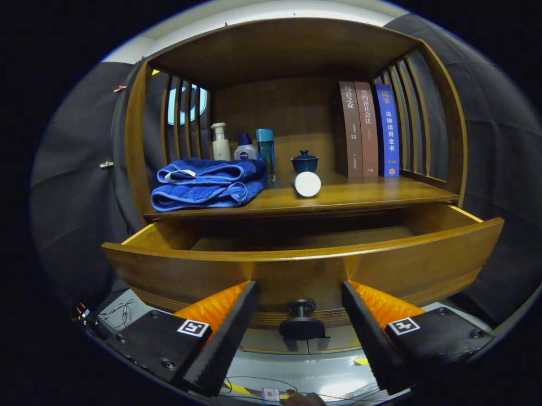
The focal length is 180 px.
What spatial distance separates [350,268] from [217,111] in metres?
0.64

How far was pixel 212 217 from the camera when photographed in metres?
0.25

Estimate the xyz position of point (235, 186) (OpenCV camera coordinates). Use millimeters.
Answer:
(-52, -26, 261)

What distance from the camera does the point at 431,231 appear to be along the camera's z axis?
0.788 feet

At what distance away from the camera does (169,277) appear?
0.491 feet

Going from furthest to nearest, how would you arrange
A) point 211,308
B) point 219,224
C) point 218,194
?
point 219,224 > point 218,194 > point 211,308

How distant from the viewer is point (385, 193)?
0.24m

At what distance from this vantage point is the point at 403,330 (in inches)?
1.75

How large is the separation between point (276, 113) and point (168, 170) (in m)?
0.39

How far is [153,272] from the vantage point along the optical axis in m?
0.15

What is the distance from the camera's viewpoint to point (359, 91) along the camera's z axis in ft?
1.01

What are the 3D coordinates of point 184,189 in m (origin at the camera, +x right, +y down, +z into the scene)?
(-0.135, -0.024, 0.265)

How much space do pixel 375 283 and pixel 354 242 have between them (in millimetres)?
205

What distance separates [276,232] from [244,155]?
0.765 ft

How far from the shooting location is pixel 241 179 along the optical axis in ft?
0.92

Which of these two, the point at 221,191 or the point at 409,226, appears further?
the point at 409,226

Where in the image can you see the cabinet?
[284, 51]

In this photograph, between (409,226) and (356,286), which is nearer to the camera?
(356,286)
